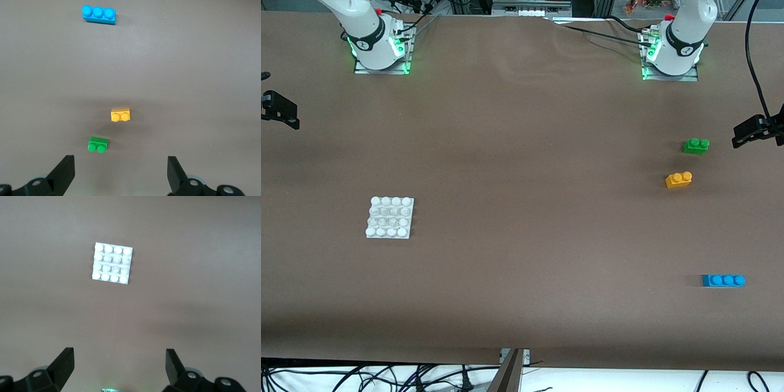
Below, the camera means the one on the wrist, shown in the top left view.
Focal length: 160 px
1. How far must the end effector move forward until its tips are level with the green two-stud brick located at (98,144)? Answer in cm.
Roughly 35.7 cm.
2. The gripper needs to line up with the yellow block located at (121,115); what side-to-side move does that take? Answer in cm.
2.4 cm left.
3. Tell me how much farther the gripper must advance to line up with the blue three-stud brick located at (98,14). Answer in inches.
Roughly 12.1 in.
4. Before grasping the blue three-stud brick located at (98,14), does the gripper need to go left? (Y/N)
Y.
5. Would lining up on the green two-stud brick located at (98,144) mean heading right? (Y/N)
N.
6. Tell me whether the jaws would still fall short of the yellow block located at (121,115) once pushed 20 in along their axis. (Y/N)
N.
